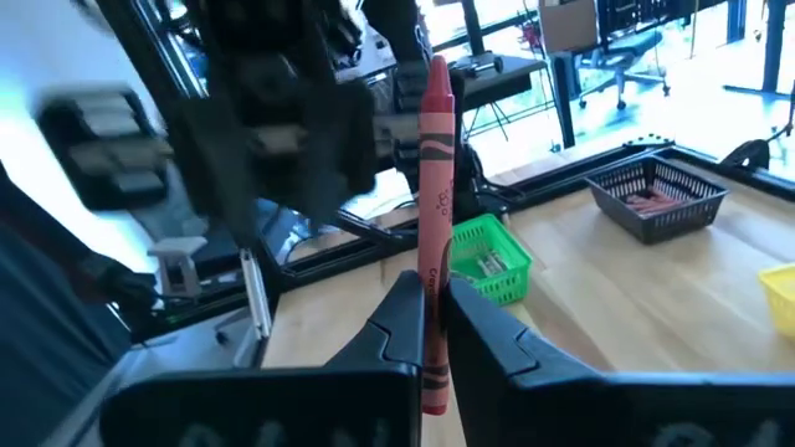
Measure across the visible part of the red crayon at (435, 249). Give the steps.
Actual size ≈ 8.8 cm
Edges: (433, 414), (438, 56)
Apparent size = sqrt((438 - 433)^2 + (414 - 56)^2) = 358 px
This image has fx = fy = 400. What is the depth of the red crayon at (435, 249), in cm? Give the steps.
Distance from the camera = focal length * actual size / apparent size = 400 * 8.8 / 358 = 9.8 cm
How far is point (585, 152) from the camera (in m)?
0.793
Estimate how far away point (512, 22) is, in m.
3.173
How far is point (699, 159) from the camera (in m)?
0.639
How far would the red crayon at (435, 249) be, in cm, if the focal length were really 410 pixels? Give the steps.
Distance from the camera = focal length * actual size / apparent size = 410 * 8.8 / 358 = 10.1 cm
